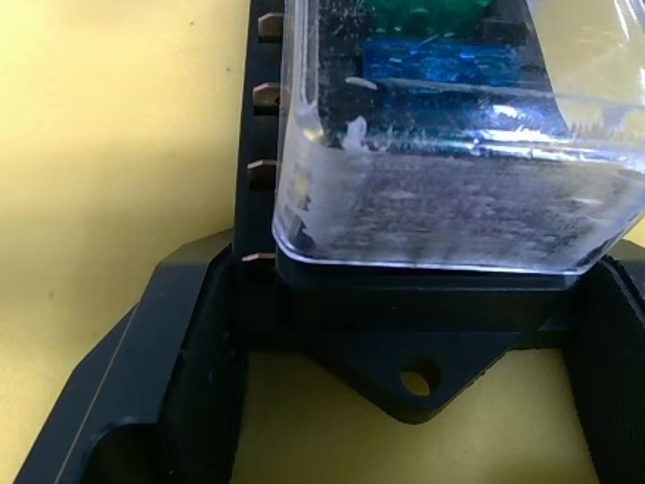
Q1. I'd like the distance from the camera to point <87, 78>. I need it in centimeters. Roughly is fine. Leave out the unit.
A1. 12

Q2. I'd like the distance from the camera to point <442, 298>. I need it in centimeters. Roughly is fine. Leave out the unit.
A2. 7

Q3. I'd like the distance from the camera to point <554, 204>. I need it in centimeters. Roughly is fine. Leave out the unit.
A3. 6

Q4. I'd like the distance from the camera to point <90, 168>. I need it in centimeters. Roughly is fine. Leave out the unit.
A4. 11

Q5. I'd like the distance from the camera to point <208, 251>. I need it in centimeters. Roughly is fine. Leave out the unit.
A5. 8

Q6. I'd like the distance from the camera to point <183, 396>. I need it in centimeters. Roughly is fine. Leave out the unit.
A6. 6

